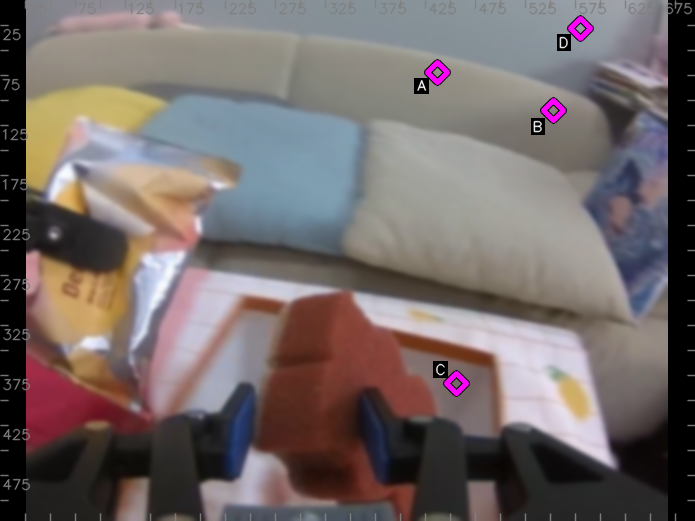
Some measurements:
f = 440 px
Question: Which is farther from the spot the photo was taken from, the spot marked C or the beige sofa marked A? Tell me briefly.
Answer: Looks like the beige sofa marked A.

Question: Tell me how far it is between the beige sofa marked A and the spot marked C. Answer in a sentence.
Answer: I'd say 104.1 cm.

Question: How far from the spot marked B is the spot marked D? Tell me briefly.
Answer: approx 37.5 cm

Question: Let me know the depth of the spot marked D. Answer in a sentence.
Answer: The spot marked D sits about 120.3 cm away.

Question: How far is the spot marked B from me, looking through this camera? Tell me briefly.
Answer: 117.6 cm or so.

